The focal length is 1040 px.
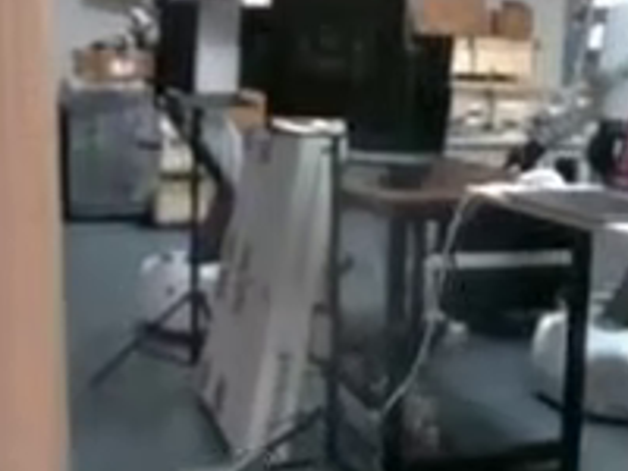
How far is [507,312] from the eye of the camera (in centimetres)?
404.3

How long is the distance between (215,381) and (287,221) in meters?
0.759

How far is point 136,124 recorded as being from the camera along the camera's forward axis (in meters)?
5.839

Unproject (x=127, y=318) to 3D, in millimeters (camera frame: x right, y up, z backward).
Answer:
(-711, -322, -4099)

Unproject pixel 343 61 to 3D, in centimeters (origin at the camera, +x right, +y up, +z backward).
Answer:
(6.9, 37.4, -222.3)

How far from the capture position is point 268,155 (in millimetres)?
2718

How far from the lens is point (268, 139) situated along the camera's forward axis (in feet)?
8.888

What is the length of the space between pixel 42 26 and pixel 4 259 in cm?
36.2

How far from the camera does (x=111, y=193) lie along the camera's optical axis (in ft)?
19.562

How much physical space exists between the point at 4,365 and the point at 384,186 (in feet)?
3.558

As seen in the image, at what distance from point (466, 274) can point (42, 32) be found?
2865 mm

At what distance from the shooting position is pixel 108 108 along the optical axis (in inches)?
231.22

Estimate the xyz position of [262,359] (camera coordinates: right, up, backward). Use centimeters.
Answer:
(-12.2, -30.9, -261.0)

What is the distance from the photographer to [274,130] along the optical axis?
2643 millimetres

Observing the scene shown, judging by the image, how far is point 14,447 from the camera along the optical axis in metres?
1.603

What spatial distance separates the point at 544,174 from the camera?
229.7cm
